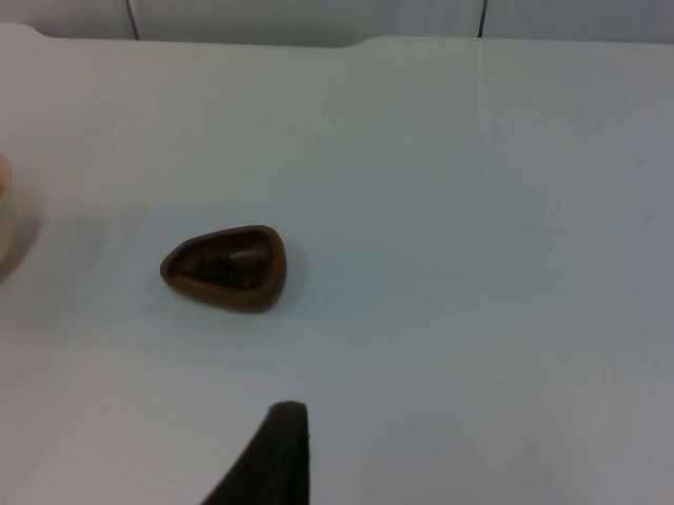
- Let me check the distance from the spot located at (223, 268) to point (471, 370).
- ~20 cm
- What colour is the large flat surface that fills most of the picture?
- Pale grey or white
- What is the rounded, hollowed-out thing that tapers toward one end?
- A small dish or bowl
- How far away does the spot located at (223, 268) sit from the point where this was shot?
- ~50 cm
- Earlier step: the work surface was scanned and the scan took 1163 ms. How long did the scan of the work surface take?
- The scan took 1163 ms.
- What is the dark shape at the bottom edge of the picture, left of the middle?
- It looks like a black finger of the gripper.
